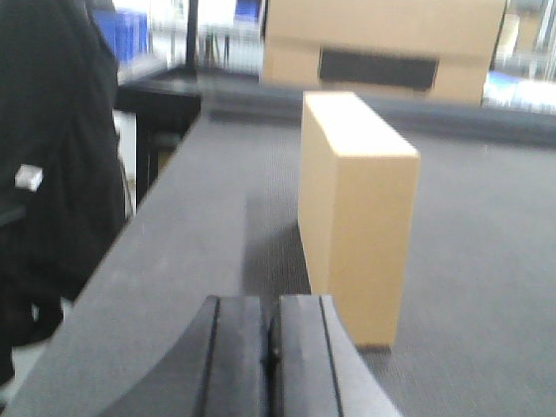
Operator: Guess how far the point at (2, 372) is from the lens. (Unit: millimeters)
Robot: 857
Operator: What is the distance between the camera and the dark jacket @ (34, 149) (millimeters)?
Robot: 850
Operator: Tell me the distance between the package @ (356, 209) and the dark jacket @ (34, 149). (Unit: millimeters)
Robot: 724
